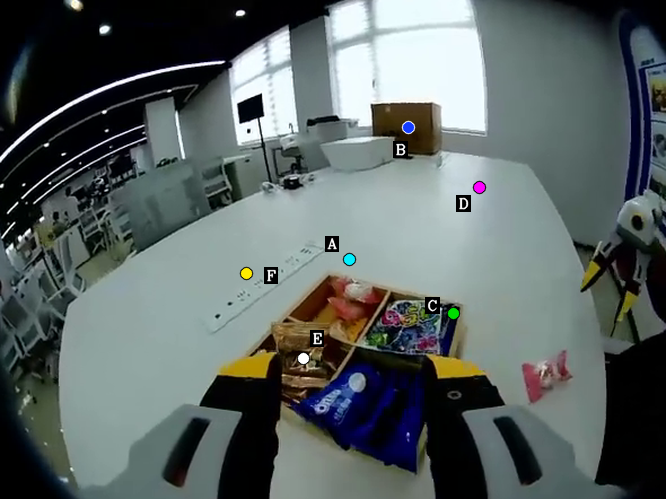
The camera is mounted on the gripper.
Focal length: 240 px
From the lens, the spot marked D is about 760 millimetres away.
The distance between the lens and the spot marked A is 460 millimetres.
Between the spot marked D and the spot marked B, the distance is 927 millimetres.
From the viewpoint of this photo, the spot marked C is 243 millimetres away.
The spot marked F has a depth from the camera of 457 millimetres.
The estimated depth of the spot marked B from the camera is 1444 millimetres.
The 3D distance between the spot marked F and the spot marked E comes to 290 millimetres.
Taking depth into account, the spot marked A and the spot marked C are 248 millimetres apart.
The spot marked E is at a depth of 212 millimetres.
